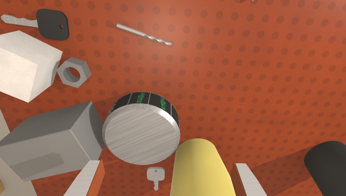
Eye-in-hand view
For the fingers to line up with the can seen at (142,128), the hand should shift 2.9 cm left.
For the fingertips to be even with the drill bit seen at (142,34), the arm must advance 11.5 cm.
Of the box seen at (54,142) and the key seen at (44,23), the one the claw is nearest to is the box.
